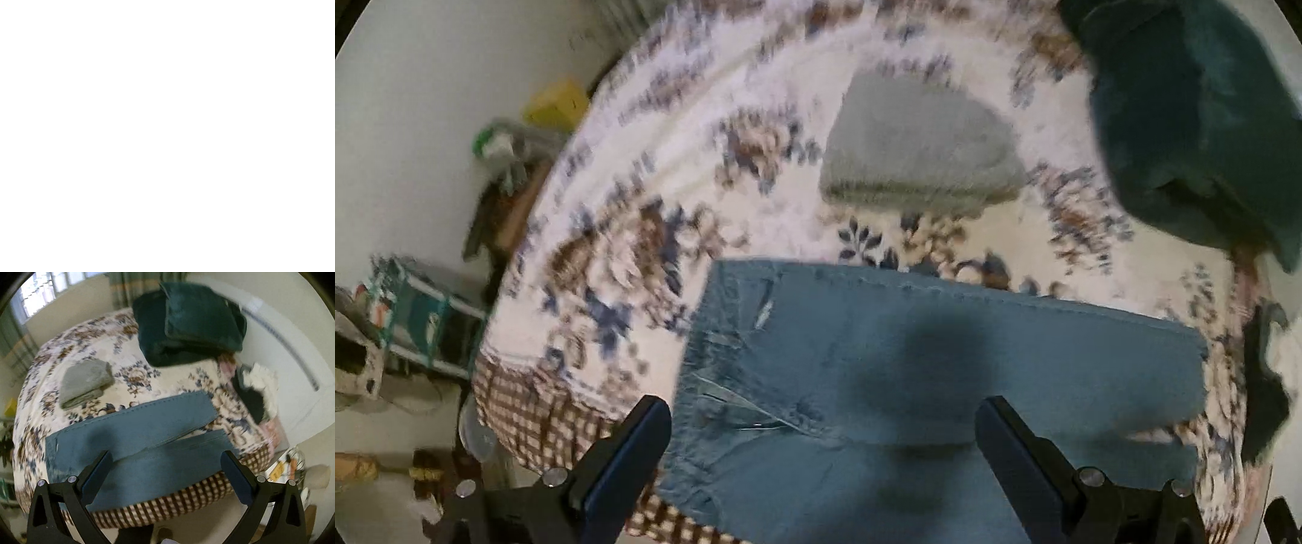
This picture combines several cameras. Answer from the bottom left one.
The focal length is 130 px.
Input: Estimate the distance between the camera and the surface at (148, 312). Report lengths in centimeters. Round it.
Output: It's 44 cm away.
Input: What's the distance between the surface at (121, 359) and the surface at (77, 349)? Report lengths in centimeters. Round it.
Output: They're about 41 cm apart.
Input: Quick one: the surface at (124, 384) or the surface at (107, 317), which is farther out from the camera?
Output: It would be the surface at (107, 317).
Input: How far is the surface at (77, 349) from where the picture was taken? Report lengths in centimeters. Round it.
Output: The surface at (77, 349) sits about 62 cm away.
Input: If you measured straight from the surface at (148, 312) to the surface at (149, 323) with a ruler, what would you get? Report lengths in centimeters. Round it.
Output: Estimated: 8 cm.
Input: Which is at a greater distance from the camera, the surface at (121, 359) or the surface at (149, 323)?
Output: The surface at (121, 359) is further.
